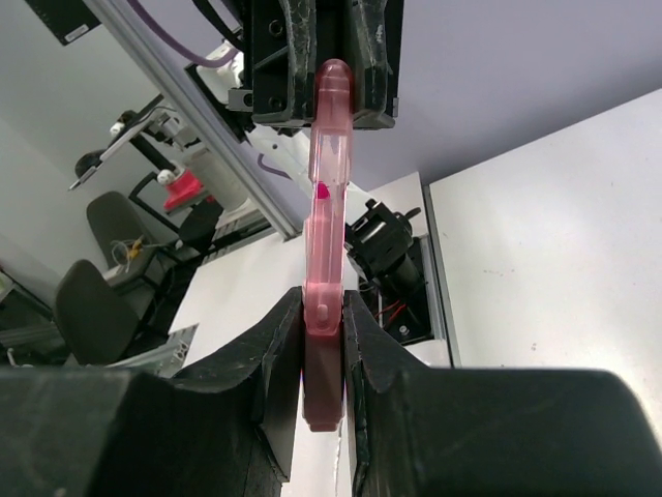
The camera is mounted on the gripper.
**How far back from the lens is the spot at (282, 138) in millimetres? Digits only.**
528

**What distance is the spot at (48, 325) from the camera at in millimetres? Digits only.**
2531

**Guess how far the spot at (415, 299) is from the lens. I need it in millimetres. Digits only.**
573

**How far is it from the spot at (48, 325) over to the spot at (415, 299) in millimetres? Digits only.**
2794

